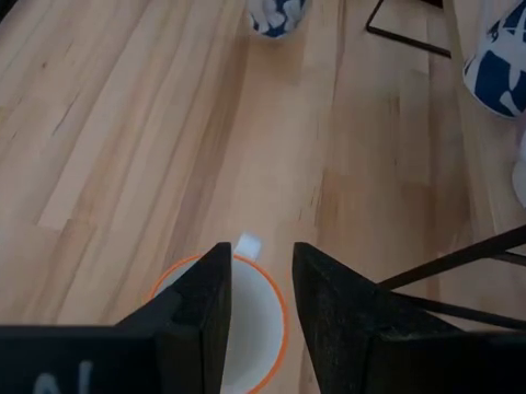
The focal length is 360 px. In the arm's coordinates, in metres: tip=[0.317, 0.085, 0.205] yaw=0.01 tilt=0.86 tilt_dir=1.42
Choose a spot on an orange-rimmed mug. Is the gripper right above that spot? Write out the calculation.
Orange-rimmed mug: pixel (256, 345)
Spot straight below the gripper: (203, 345)
Offset right in the picture ≈ 0.024 m
Offset up in the picture ≈ -0.011 m
Picture right, in the arm's axes = (cos(yaw), sin(yaw)) = (cos(0.01), sin(0.01)) = (1.000, 0.010)
Picture up, in the arm's axes = (-sin(yaw), cos(yaw)) = (-0.010, 1.000)
Move = offset right * picture right + offset up * picture up = 0.024 * (1.000, 0.010) + (-0.011) * (-0.010, 1.000) = (0.024, -0.011) m
Goal = tip + move = (0.317, 0.085) + (0.024, -0.011) = (0.341, 0.074) m
Length of the move = sqrt(0.024^2 + (-0.011)^2) = 0.026 m
Lined up (within 0.02 m)? 0.026 >= 0.02, so no
